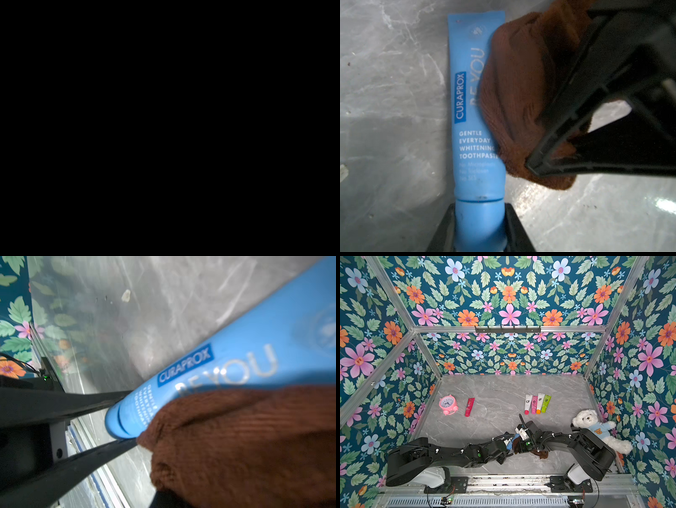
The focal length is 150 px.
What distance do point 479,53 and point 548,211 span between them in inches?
4.32

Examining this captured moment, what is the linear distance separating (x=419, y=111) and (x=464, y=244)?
0.081m

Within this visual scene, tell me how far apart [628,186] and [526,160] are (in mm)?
91

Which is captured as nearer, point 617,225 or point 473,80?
point 473,80

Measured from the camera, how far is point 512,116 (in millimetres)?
85

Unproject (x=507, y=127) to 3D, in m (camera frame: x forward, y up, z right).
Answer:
(0.087, -0.001, -0.001)

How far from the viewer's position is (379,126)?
92mm

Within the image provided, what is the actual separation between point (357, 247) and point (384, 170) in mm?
43

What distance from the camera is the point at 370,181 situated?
3.37 inches

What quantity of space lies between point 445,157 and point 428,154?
1.2cm

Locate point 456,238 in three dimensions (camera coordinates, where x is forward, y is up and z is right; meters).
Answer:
(0.079, -0.056, -0.027)

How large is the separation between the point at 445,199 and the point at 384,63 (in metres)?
0.101

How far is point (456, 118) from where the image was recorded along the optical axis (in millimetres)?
90

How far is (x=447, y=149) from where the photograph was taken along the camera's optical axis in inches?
3.97

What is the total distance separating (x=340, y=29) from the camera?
0.095m

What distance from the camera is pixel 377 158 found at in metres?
0.089

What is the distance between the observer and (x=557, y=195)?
11.5 centimetres

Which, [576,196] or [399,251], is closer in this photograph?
[399,251]

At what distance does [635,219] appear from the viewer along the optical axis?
0.128 metres

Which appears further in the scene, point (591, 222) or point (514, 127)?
point (591, 222)

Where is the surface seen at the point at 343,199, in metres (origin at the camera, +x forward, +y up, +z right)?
(0.080, -0.043, -0.100)
